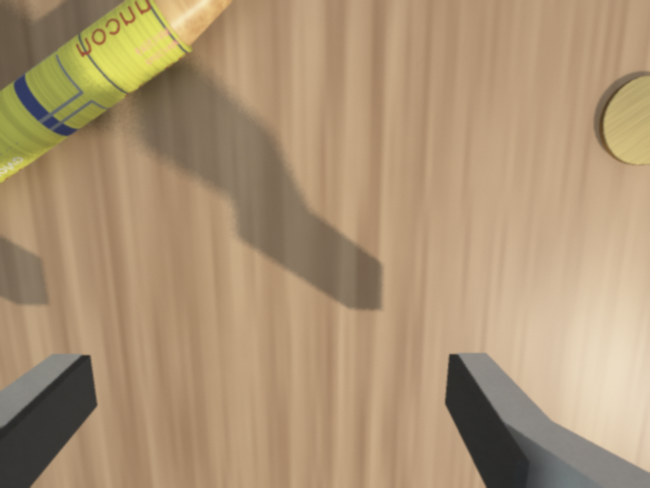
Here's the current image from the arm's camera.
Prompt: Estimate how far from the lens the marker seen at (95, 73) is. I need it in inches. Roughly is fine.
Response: 4 in

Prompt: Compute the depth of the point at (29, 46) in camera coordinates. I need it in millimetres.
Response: 107 mm

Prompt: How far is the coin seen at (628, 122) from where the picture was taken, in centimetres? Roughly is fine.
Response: 11 cm

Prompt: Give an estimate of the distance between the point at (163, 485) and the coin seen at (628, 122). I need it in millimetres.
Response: 174 mm

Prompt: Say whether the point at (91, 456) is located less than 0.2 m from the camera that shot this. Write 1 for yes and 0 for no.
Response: 1

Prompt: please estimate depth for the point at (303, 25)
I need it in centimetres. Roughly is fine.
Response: 11 cm

